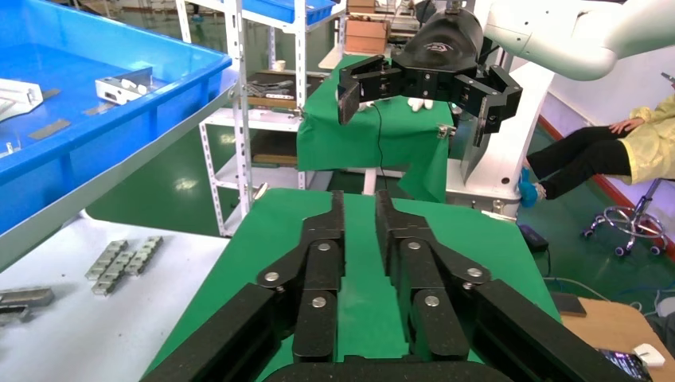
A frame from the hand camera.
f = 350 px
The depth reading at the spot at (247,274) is 51.4 cm.
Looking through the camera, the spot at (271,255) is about 55.6 cm away.
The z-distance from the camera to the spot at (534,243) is 195.5 cm.
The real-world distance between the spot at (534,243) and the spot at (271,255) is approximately 186.5 cm.
